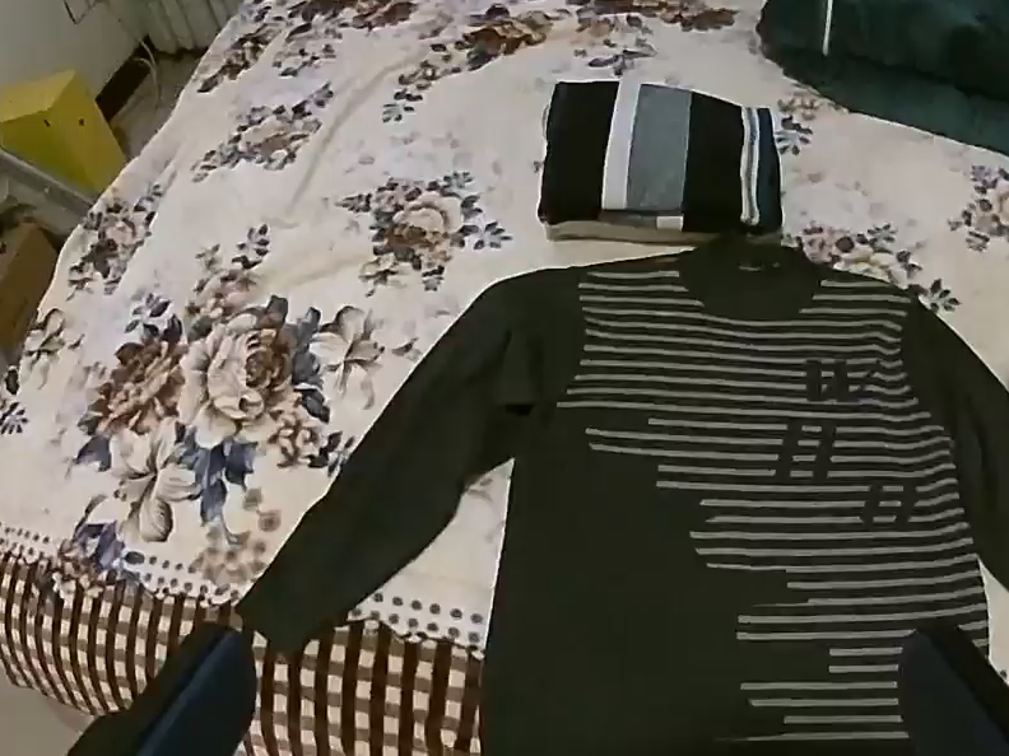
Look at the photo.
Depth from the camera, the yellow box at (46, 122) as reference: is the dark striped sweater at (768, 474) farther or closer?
closer
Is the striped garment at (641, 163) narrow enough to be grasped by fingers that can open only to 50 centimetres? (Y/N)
Y.
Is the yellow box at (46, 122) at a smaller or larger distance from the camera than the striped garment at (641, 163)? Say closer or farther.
farther
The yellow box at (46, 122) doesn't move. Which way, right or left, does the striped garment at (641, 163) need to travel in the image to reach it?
left
